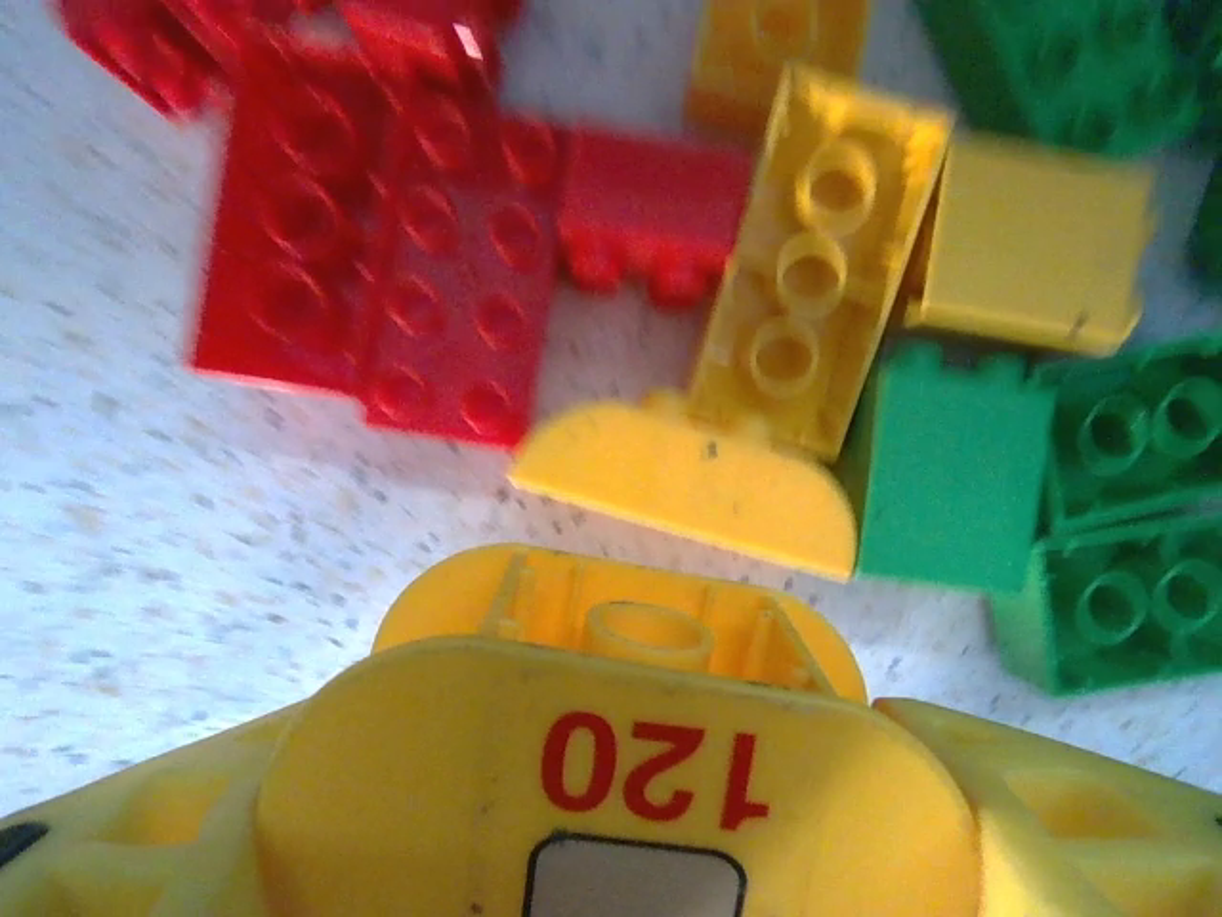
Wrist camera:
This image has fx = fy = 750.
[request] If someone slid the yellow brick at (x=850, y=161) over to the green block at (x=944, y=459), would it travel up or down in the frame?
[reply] down
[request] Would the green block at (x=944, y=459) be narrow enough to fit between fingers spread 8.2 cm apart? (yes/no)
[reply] yes
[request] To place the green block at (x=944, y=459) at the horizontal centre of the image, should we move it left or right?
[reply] left
